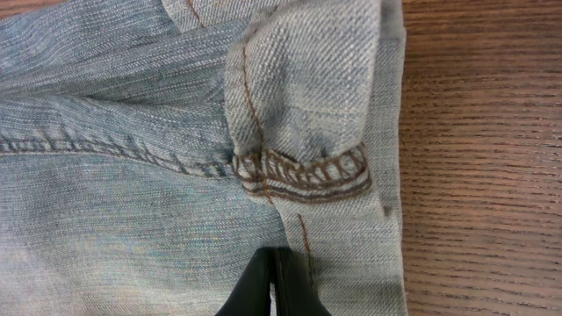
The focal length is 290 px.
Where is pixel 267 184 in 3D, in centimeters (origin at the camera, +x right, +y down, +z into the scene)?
(-0.3, 0.8, 8.7)

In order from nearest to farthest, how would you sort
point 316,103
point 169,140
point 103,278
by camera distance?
point 316,103 < point 169,140 < point 103,278

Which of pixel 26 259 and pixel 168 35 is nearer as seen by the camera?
pixel 168 35

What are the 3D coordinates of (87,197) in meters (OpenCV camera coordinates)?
(-0.078, 0.017, 0.115)

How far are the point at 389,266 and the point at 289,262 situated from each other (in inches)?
1.29

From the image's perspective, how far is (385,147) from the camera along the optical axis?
0.281 feet

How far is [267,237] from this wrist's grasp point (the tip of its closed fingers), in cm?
0.9

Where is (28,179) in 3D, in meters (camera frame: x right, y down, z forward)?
(-0.106, 0.010, 0.120)

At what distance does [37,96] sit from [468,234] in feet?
0.539

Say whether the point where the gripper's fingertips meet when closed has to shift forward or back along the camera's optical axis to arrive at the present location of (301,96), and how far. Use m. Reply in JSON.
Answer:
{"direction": "back", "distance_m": 0.017}

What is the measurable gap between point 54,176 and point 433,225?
0.145 meters

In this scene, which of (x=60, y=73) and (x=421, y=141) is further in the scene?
(x=60, y=73)

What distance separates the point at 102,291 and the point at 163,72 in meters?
0.096

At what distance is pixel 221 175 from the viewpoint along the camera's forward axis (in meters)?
0.095

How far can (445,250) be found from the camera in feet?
0.296

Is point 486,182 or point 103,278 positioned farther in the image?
point 103,278

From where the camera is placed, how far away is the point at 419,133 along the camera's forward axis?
0.088 metres

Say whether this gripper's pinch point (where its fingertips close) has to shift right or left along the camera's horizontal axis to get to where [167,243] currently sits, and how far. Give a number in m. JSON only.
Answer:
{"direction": "left", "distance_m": 0.042}

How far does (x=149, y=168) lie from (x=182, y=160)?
17 millimetres

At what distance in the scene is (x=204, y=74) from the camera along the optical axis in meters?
0.095

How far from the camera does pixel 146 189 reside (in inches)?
4.26

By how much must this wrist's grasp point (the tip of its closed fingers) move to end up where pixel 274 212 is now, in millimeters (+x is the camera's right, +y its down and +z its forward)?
(-1, -16, 0)

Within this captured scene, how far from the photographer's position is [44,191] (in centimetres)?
11.9

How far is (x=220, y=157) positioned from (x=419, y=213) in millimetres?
66

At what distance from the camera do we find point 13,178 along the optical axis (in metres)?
0.121

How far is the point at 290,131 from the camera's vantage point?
0.269ft

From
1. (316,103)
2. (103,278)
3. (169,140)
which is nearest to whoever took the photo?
(316,103)
